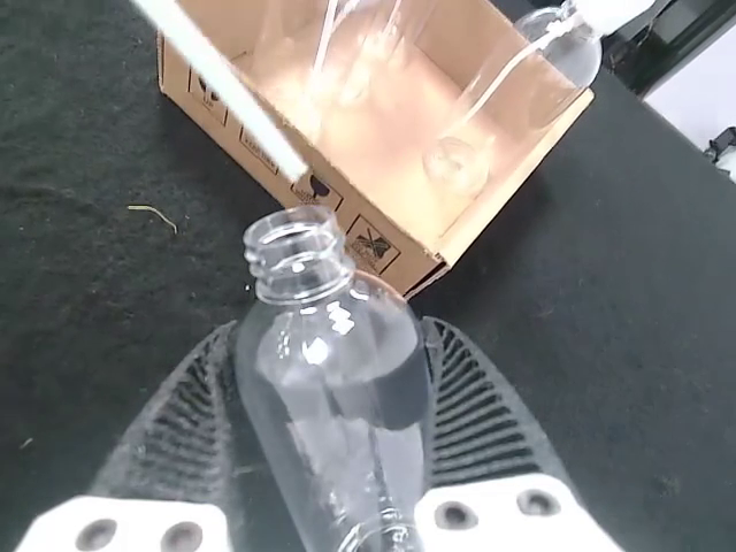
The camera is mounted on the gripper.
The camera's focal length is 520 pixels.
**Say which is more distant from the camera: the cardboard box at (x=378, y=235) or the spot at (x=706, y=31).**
the spot at (x=706, y=31)

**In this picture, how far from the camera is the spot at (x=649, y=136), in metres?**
roughly 0.364 m

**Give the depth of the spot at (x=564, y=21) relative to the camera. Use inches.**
roughly 8.2 in

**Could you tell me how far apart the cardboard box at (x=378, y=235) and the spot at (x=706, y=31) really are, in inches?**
roughly 53.5 in

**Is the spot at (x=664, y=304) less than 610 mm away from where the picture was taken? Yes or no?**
yes

